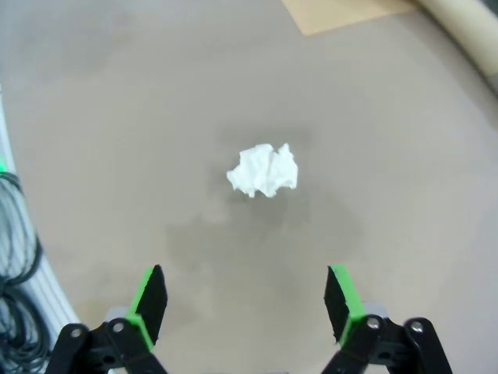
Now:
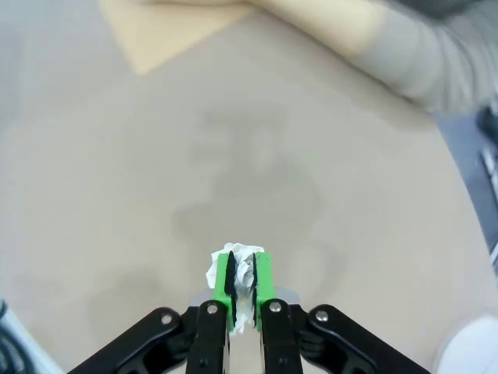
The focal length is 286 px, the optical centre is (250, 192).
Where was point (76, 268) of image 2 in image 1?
[178, 239]
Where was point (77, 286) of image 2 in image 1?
[171, 262]
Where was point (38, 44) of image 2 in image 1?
out of view
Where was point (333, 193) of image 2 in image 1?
[469, 202]
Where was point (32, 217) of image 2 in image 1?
[128, 166]
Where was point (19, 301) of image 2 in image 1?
[73, 268]
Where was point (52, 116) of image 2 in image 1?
[187, 51]
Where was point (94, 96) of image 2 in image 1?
[250, 43]
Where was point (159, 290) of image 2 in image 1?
[283, 280]
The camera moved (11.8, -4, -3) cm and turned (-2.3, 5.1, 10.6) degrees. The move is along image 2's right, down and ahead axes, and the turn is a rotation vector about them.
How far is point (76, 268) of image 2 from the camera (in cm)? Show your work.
Match in image 1: (178, 239)
Lens distortion: too large to triangulate
Estimated depth ≈ 27.5 cm
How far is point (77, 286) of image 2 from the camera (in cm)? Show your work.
Match in image 1: (171, 262)
Lens distortion: too large to triangulate
Estimated depth ≈ 27.7 cm
